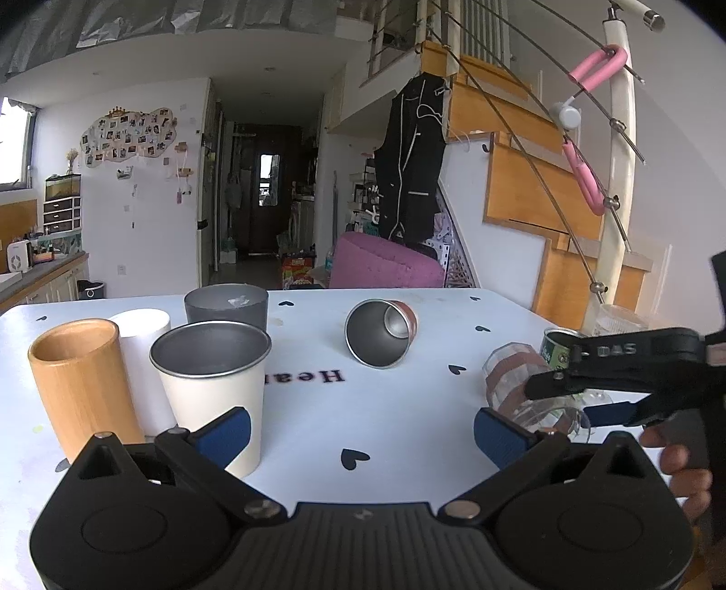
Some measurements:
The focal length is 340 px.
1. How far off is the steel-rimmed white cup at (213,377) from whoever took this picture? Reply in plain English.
That's 18 cm.
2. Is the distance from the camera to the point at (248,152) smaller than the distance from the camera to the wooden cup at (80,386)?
No.
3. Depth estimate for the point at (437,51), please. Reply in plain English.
Roughly 95 cm.
